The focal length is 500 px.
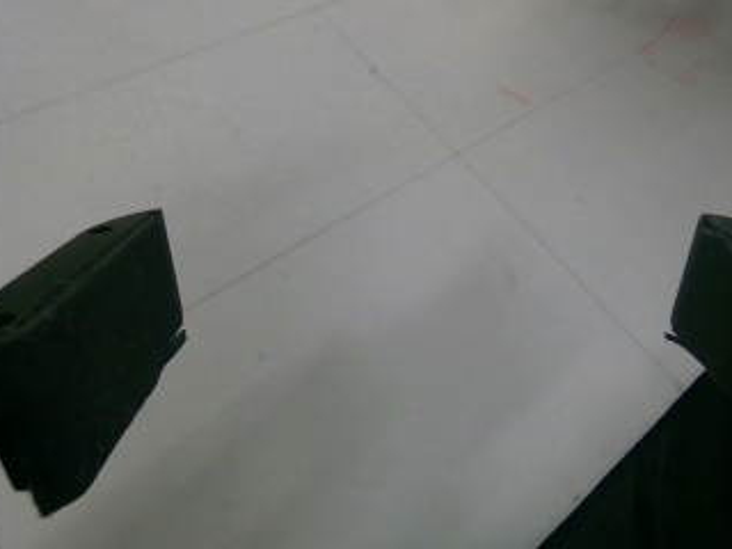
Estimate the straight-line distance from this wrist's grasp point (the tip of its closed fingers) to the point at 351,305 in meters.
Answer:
0.048

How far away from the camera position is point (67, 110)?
174mm

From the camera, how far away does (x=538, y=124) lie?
7.55 inches

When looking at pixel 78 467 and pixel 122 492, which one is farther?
pixel 122 492

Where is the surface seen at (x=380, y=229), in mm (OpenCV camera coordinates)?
(5, -15, 164)

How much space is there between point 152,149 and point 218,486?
110 mm

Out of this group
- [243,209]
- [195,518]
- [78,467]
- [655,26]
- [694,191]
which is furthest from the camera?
[655,26]

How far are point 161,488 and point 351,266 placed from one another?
0.257ft

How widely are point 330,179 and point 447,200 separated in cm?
4.1

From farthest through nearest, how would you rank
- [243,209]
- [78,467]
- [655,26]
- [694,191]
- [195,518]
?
[655,26]
[694,191]
[243,209]
[195,518]
[78,467]

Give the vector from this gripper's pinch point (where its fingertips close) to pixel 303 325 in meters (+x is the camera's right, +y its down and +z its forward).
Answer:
(-0.029, 0.020, 0.039)

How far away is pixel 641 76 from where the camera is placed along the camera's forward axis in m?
0.210

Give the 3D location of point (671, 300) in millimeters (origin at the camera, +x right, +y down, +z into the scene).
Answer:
(103, 9, 161)

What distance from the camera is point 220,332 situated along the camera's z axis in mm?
144

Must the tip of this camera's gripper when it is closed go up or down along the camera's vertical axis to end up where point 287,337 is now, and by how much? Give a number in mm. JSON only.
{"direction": "down", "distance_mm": 23}

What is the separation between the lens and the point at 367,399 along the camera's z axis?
13.8 cm

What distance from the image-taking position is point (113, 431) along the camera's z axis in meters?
0.071

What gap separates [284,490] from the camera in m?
0.126

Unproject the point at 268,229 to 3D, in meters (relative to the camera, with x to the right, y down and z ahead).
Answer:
(-0.031, -0.014, 0.160)

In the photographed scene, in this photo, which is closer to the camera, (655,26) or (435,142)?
(435,142)

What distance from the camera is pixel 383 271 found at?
0.157 metres

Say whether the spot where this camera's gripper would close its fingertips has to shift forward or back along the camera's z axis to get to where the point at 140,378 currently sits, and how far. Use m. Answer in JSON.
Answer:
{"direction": "back", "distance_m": 0.030}

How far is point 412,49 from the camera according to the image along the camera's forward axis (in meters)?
0.204

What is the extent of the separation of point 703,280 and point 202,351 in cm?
12.0

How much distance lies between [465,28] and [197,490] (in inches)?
7.95

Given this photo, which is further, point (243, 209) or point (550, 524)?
point (243, 209)

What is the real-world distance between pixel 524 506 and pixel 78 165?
0.556 ft
